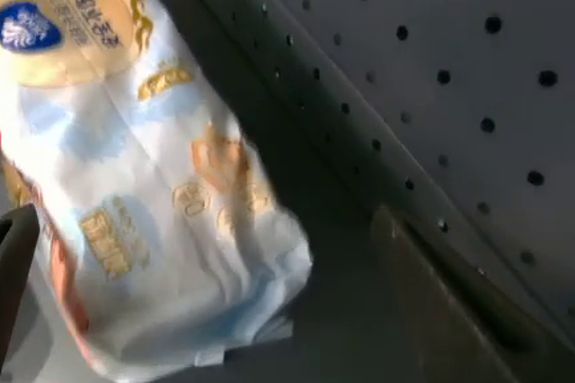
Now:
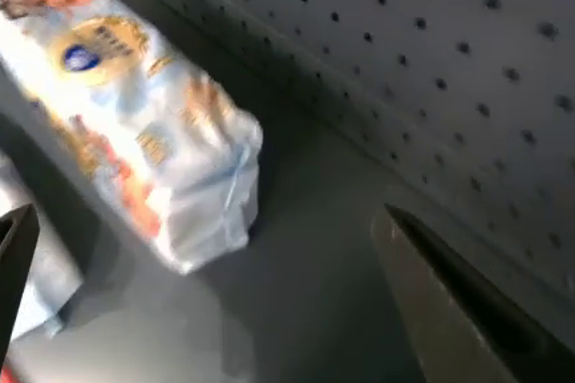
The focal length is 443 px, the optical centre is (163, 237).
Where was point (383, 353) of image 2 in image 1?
out of view
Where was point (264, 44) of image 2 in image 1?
[312, 77]
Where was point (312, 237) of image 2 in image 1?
[312, 374]
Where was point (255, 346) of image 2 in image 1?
out of view
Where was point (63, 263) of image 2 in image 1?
out of view
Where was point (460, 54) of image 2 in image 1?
out of view
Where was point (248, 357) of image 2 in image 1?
out of view
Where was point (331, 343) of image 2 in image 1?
out of view
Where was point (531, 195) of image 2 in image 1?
out of view
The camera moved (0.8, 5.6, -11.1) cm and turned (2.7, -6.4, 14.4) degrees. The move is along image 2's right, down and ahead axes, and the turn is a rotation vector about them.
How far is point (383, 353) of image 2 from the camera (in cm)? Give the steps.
In image 1: out of view, so can't triangulate
Estimated depth ≈ 28.3 cm
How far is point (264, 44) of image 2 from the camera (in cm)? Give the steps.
In image 1: (312, 77)
Lens distortion: small
Without the rotation = (312, 77) rotated by (-2.7, 6.4, -14.4) degrees = (322, 56)
Shift in x = 322 - 264 = 58 px
Pixels from centre = 322 - 163 = 159 px
Depth = (focal length * move right - pixels from centre * move ahead) / shift = (443 * 0.8 - 159 * (-11.1)) / 58 = (354.4 - (-1764.9)) / 58 = 2119.3 / 58 = 36.5 cm
